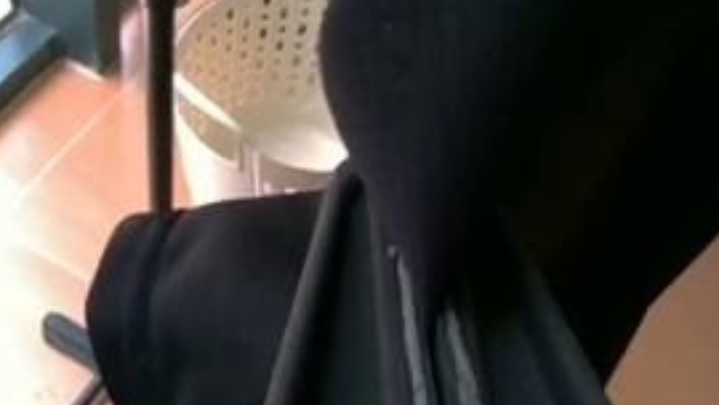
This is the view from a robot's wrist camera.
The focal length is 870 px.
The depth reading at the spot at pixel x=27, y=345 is one hundred twenty-two centimetres.
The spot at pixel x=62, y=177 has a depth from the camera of one hundred forty centimetres.
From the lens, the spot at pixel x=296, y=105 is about one hundred forty-seven centimetres away.
